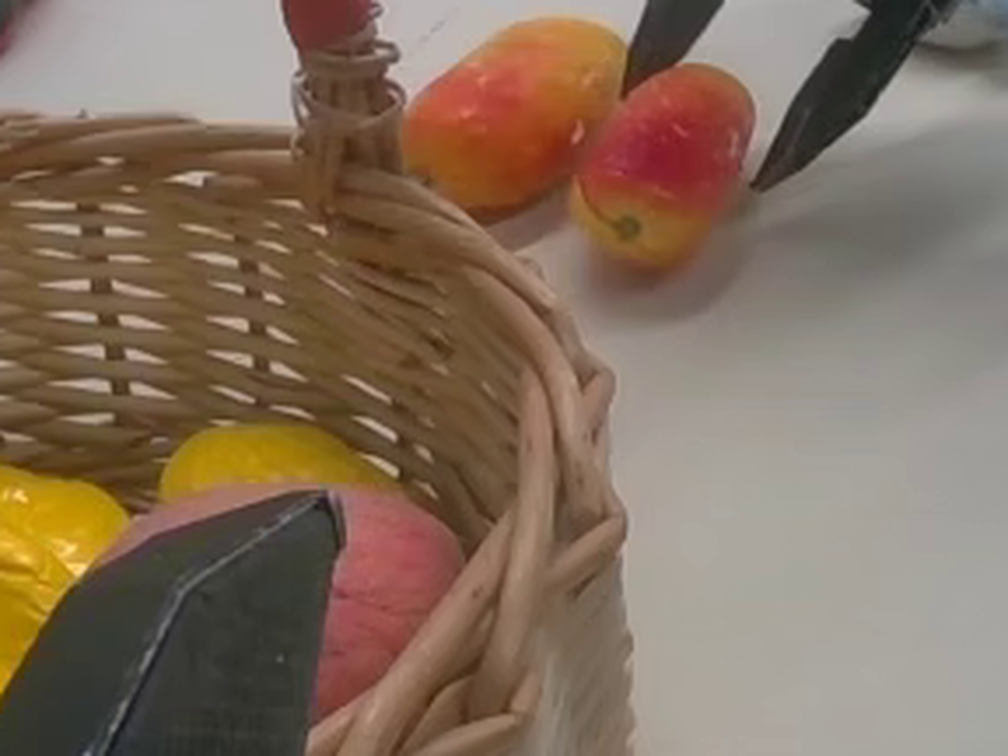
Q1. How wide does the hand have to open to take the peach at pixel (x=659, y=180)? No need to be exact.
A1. roughly 0.04 meters

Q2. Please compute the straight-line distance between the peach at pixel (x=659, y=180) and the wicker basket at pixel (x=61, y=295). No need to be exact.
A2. roughly 0.18 meters

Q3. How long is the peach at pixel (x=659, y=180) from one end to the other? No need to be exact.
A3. roughly 0.07 meters

